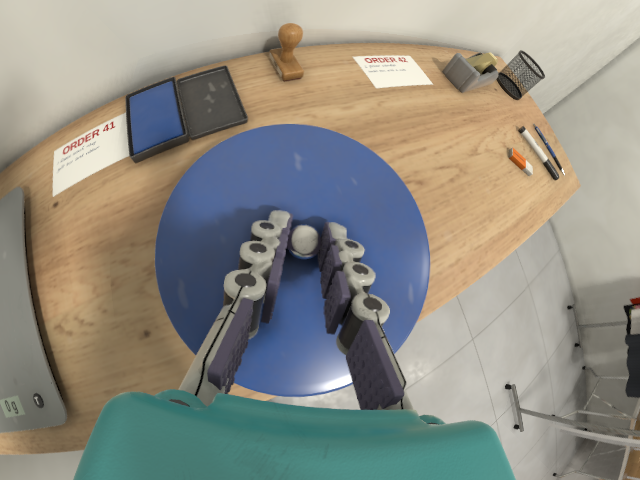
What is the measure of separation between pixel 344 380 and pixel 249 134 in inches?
7.38

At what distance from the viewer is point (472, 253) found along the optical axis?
31.0cm

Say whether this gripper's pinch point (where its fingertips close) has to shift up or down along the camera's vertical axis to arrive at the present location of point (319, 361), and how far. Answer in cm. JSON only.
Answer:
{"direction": "down", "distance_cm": 7.3}

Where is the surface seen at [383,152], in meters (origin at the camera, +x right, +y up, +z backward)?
(0.079, 0.109, -0.316)

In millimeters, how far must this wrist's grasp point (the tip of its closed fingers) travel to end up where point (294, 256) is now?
23

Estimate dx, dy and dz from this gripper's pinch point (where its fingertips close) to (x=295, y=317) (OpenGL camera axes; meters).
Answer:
(-0.007, -0.044, -0.013)

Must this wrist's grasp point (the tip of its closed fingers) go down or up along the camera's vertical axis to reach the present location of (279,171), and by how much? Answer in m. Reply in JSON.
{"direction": "up", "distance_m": 0.053}

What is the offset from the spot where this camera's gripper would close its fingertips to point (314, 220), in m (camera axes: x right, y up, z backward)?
(0.005, 0.018, -0.030)

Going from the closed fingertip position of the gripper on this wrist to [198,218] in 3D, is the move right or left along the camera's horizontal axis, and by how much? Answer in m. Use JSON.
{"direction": "left", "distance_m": 0.072}

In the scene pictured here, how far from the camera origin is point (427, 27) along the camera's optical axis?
1.212ft

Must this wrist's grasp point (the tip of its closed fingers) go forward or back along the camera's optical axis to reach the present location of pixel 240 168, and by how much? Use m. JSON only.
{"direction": "forward", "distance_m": 0.029}

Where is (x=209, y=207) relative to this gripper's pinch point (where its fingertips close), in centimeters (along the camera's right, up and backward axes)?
(-6.5, 2.6, -1.8)

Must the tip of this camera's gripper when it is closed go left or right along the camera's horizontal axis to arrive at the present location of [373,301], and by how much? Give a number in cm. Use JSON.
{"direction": "right", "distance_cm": 2.9}

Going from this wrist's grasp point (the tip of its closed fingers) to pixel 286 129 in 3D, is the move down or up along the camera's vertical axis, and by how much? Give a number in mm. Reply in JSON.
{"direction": "up", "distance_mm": 90}

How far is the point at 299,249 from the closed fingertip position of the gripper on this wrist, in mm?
8

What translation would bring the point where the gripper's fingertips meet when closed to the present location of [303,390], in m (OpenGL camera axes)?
(-0.002, -0.092, -0.003)

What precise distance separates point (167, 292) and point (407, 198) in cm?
18.5

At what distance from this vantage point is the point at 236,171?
0.582 ft

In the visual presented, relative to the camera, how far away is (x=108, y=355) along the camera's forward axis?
0.197 m

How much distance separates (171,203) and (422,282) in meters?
0.188
